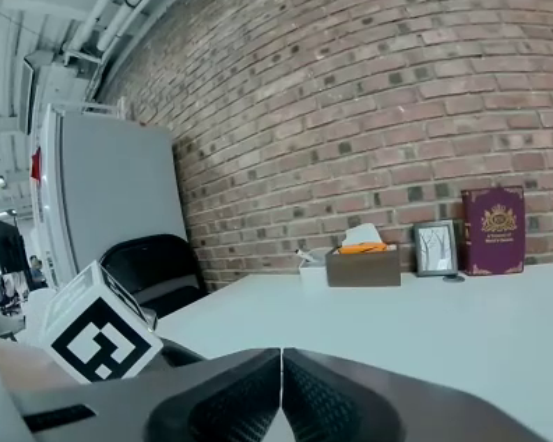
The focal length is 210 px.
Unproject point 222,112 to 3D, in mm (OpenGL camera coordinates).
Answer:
(-237, 484, -884)

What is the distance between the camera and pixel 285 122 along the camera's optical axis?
2.428 feet

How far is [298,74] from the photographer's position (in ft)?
2.276

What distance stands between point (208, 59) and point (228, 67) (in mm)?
168

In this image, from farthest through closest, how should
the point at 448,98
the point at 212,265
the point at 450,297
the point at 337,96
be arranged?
the point at 212,265 → the point at 337,96 → the point at 448,98 → the point at 450,297

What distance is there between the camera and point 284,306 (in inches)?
20.42

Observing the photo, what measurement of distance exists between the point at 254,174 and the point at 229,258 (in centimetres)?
40.0

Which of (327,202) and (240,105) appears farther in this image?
(240,105)

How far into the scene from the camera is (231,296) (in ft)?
2.179

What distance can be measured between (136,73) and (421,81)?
181.5 centimetres

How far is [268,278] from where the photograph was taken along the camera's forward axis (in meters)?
0.794

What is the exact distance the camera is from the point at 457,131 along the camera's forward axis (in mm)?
467

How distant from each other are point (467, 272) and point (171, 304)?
3.404ft

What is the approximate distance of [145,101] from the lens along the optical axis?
1223 millimetres

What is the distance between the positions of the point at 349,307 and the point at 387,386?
428 mm

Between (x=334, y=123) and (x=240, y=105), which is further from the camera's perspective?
(x=240, y=105)

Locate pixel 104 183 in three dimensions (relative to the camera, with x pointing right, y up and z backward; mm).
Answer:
(-661, 161, -690)

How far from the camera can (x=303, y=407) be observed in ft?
0.241

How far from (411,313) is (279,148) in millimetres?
661

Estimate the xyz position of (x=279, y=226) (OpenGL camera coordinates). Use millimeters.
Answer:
(13, -21, -798)

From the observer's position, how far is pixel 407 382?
0.186ft

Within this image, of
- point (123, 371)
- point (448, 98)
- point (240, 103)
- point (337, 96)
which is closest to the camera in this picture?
point (123, 371)

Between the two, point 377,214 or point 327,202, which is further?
point 327,202
